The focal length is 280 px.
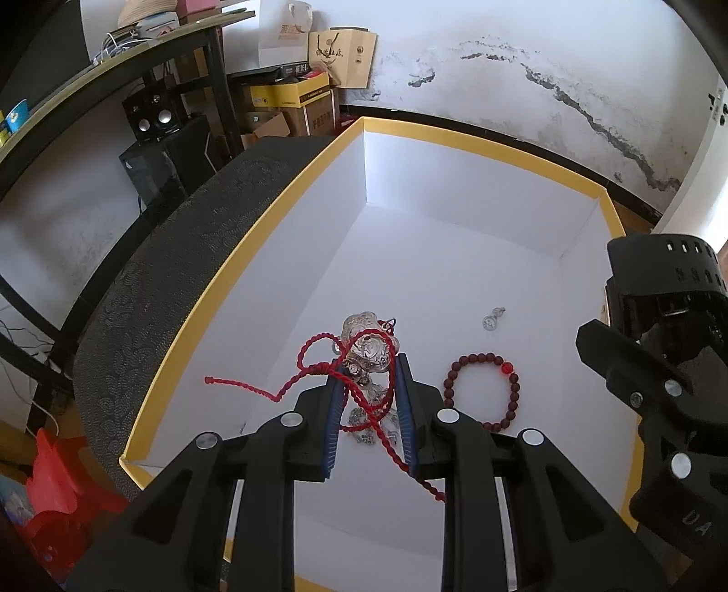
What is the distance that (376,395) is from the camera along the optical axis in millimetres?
122

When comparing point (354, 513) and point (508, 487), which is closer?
point (508, 487)

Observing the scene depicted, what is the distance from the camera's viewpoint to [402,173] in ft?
0.842

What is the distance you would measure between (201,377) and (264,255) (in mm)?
80

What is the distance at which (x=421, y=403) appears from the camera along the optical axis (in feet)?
0.284

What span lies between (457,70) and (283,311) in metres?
1.474

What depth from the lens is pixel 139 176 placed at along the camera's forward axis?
0.718 metres

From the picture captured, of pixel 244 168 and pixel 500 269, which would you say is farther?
pixel 244 168

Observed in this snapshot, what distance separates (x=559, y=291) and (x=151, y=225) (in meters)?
1.409

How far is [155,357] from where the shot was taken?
0.211m

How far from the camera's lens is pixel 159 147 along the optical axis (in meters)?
0.600

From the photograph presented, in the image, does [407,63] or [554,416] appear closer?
[554,416]

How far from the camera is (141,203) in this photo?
2.863 ft

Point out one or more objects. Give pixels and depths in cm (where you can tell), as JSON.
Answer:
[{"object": "silver pendant", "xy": [366, 348], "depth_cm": 12.5}, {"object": "red bag", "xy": [59, 491]}, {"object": "dark red bead bracelet", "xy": [484, 391]}]

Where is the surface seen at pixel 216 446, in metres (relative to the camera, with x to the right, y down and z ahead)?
(-0.042, 0.042, 0.062)

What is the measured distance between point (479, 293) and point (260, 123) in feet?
3.790

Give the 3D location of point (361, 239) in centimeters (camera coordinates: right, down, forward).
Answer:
(-0.4, -5.6, 27.6)

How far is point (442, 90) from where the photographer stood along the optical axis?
1.115m
